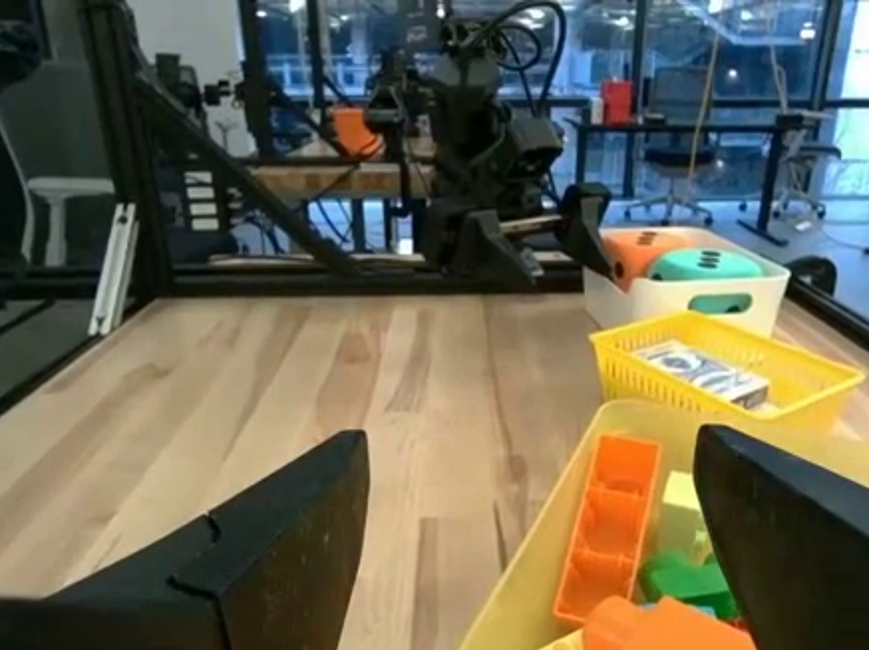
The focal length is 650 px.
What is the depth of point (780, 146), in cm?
391.5
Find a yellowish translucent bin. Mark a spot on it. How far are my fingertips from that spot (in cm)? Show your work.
Where the fingertips would meet: pixel (548, 467), depth: about 10.9 cm
Yellowish translucent bin: pixel (810, 408), depth: about 39.1 cm
Forward = object depth - fingertip depth = 39.1 - 10.9 = 28.2 cm
Right of the fingertips: about 18.6 cm
Down from the fingertips: about 1.3 cm
Straight-line distance = sqrt(forward^2 + right^2 + down^2) = sqrt(28.2^2 + 18.6^2 + 1.3^2) = 33.8 cm
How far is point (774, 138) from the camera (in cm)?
389.5
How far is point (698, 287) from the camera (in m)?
0.534
